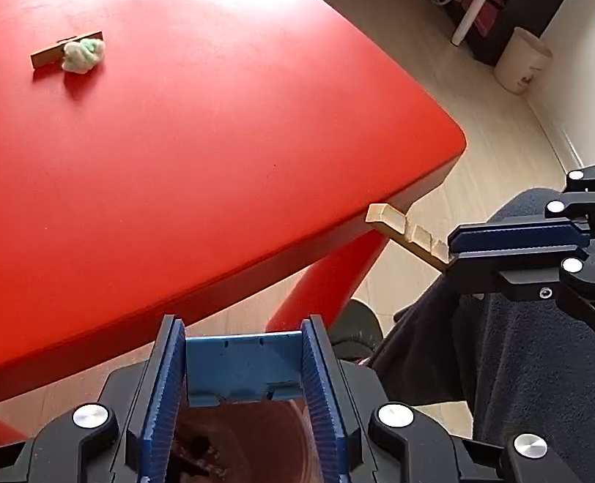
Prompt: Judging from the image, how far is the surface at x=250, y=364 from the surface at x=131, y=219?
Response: 5.7 inches

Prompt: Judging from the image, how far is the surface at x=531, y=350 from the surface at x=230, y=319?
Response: 21.1 inches

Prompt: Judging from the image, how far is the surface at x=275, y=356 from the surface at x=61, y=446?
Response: 2.5 inches

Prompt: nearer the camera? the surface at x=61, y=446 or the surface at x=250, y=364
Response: The surface at x=61, y=446

